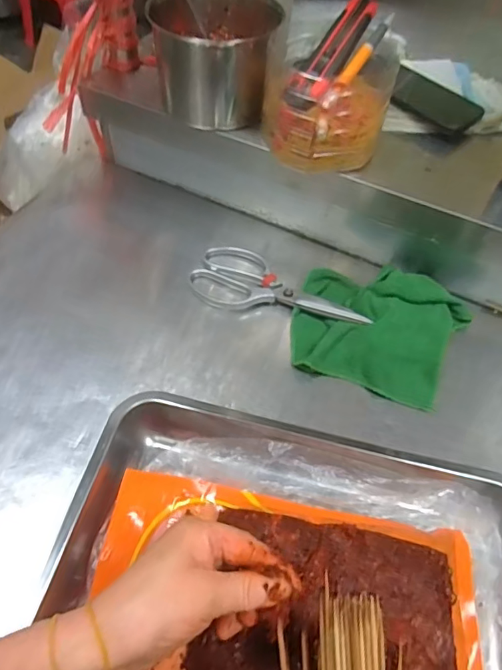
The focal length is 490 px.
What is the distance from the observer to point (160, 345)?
0.548 m

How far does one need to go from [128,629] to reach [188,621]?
0.032m

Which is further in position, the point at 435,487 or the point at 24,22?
the point at 24,22

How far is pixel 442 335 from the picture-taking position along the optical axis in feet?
1.873

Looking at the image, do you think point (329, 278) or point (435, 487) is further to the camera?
point (329, 278)

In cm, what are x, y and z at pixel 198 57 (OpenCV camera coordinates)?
(-6.0, -31.4, 55.4)

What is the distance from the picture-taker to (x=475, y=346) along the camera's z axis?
1.896 ft

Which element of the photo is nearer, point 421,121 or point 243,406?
point 243,406

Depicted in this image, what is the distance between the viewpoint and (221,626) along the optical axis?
11.58 inches

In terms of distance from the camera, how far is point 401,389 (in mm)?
530

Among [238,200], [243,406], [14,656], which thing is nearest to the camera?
[14,656]

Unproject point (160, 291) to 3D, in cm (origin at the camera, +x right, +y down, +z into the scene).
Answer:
(-10.9, -5.2, 58.7)

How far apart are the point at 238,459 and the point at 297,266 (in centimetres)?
28.5

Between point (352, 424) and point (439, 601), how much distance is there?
17.2cm

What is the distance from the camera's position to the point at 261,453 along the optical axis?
0.446 metres

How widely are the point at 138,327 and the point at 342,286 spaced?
25.3 centimetres

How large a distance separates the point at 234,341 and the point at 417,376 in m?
0.208

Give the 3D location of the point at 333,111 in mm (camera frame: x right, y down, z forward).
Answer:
(86, -234, 513)

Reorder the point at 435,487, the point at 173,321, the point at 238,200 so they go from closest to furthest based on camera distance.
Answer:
the point at 435,487
the point at 173,321
the point at 238,200

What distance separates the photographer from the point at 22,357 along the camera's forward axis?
530 millimetres

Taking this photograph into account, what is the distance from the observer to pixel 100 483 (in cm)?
42.6

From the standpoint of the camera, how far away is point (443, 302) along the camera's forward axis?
0.592 m

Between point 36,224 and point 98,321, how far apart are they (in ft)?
0.595
